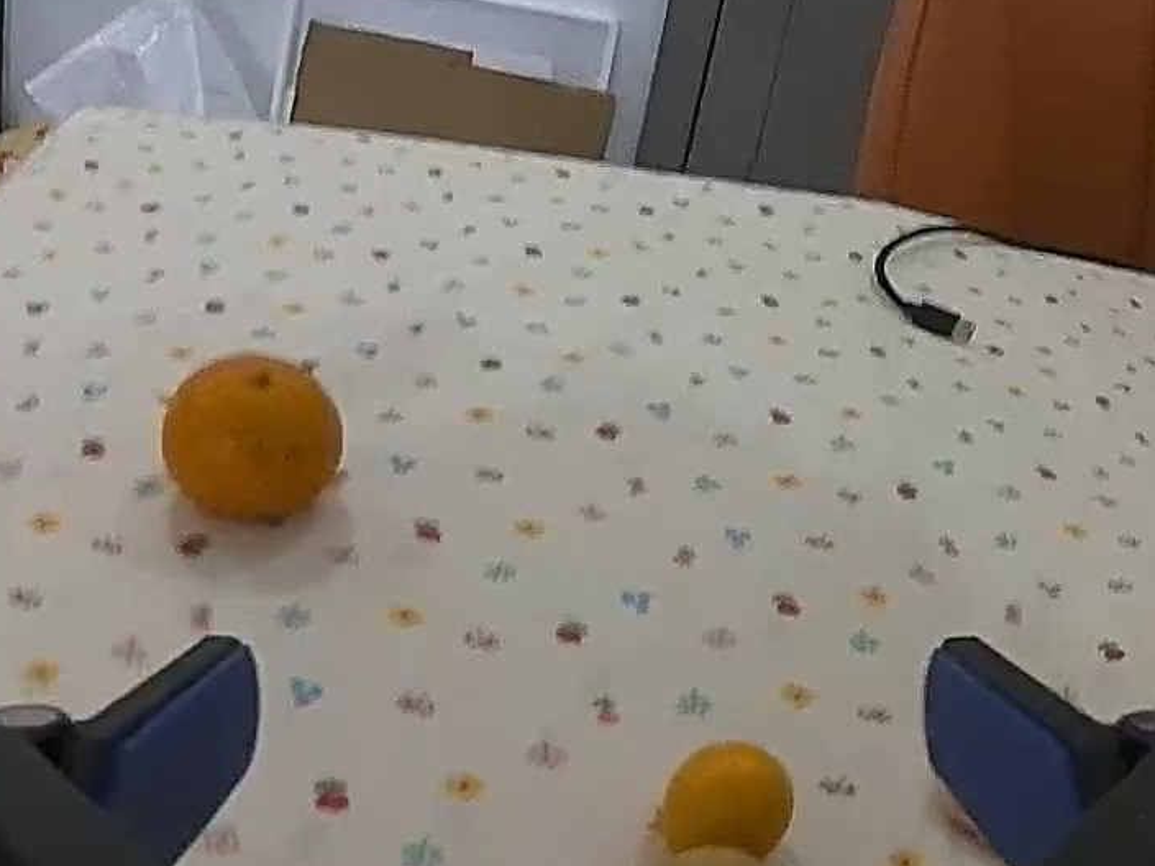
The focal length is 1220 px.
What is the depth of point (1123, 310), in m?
0.510
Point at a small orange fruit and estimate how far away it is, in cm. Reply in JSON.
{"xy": [727, 797], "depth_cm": 21.0}
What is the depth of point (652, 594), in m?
0.287
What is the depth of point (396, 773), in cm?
22.3
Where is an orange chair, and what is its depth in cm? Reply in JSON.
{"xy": [1154, 109], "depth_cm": 69.3}
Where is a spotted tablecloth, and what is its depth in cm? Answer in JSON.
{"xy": [547, 420], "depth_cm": 34.6}
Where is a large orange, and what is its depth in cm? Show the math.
Position in the image: (251, 437)
Edges: (159, 439), (343, 439)
Size in pixels = 343 - 159 = 184 px
Actual size ~ 4.3 cm
Depth = focal length * actual size / size in pixels = 1220 * 4.3 / 184 = 28.5 cm
